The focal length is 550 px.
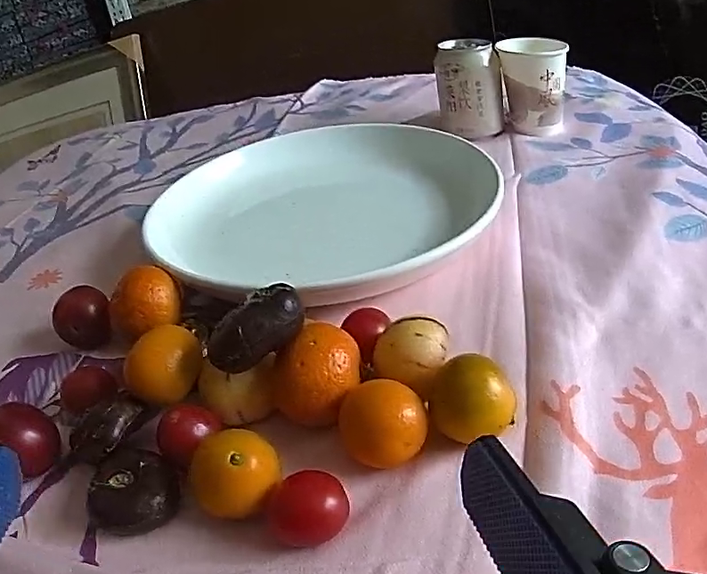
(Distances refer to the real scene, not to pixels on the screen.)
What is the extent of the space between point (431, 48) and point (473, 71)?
812 millimetres

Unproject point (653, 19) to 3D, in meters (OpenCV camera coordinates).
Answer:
(0.721, -0.596, 1.018)

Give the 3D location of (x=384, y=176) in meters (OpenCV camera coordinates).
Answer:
(0.027, -0.091, 0.453)

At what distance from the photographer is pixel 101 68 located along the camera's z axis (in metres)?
1.225

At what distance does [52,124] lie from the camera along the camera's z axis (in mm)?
1278

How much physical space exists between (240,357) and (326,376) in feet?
0.122

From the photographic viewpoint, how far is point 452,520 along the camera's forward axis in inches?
7.76

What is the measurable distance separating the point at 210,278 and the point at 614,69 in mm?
1169

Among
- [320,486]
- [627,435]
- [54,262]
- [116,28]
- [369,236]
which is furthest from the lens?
[116,28]

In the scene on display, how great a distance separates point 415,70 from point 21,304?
108.9 cm

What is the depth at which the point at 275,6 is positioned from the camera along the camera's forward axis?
1189 mm

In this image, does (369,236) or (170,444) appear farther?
(369,236)

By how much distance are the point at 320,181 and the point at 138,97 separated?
1006 millimetres

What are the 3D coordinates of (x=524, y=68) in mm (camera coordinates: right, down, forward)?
(166, -197, 464)

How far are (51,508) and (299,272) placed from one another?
20.7 centimetres

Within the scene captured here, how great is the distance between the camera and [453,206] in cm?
39.2

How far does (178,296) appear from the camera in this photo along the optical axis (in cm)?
30.7

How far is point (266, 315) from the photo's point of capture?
224 mm

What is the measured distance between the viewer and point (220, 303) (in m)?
0.341

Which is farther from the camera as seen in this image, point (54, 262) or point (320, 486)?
point (54, 262)

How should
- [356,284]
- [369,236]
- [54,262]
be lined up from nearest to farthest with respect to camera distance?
1. [356,284]
2. [369,236]
3. [54,262]

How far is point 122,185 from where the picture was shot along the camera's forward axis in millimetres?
539

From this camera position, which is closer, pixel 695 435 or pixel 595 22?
pixel 695 435
